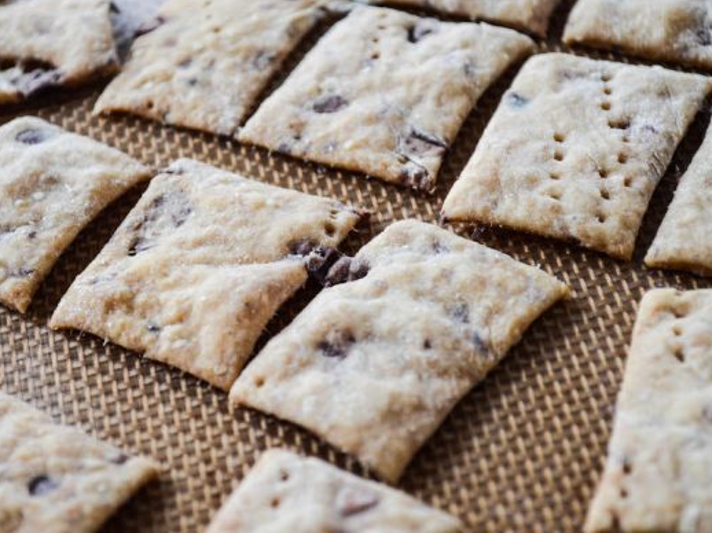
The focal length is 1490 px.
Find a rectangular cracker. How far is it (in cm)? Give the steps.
Position in the image: (396, 341)
Opposite edges: (275, 415), (523, 264)
Apparent size = √((523 − 275)² + (415 − 264)²) = 290 px
True size ≈ 4.8 cm
Distance = focal length × true size ÷ apparent size = 1490 × 4.8 ÷ 290 = 24.7 cm
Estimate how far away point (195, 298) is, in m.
0.258
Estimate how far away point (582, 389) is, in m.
0.245
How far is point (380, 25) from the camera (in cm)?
30.2
